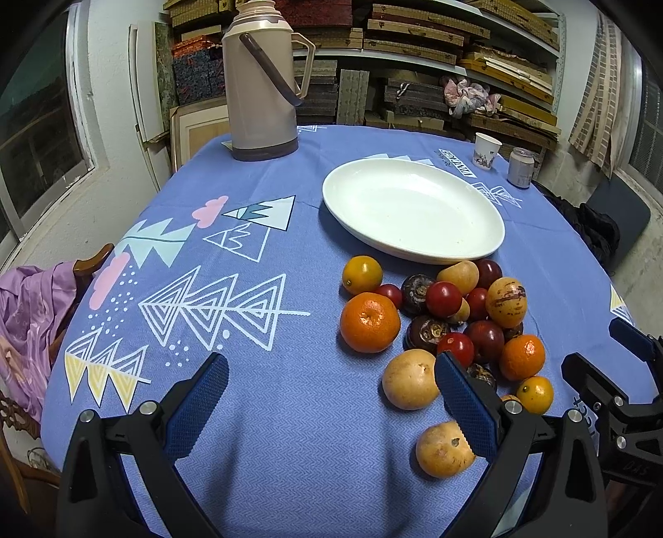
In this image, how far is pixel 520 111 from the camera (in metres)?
0.961

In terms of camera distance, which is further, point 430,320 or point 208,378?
point 430,320

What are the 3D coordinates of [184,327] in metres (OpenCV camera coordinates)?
(-0.144, 0.044, 0.214)

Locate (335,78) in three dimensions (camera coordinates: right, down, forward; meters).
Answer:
(0.015, -1.133, 1.083)

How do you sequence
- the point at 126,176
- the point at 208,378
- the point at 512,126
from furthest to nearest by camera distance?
1. the point at 512,126
2. the point at 126,176
3. the point at 208,378

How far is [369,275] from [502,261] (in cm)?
20.6

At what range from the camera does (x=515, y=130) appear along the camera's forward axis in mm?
1042

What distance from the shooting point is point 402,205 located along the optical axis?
35.3 centimetres

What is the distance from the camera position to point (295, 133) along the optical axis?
50.6 cm

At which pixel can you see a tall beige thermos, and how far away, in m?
[261,82], 0.366 m

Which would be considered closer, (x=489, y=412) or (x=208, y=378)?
(x=489, y=412)

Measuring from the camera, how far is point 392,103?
45.90 inches

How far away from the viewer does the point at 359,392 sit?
0.181 meters

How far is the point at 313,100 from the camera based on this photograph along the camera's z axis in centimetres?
119.0

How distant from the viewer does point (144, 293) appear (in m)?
0.239

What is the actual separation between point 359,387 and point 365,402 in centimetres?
1.3

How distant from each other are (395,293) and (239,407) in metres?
0.163

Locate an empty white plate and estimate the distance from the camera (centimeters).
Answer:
(414,211), 34.5 centimeters

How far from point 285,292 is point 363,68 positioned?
1495 mm
